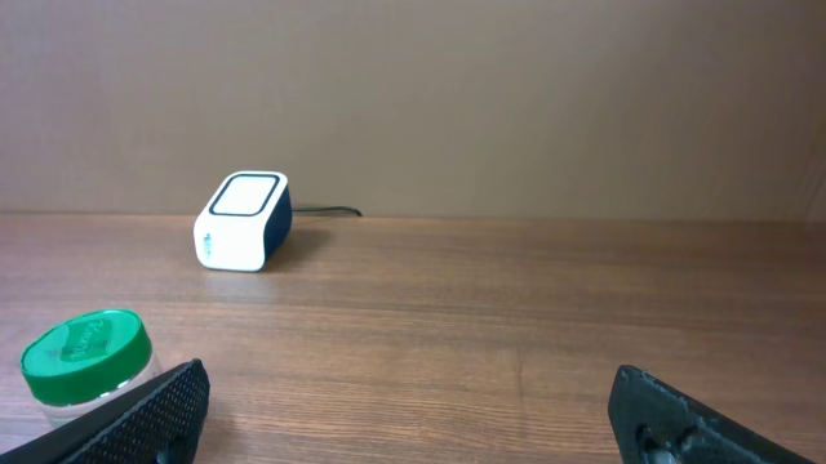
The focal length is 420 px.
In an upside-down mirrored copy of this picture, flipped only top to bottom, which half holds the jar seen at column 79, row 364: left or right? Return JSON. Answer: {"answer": "left"}
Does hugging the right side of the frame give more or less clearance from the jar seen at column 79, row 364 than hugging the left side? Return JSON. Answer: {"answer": "more"}
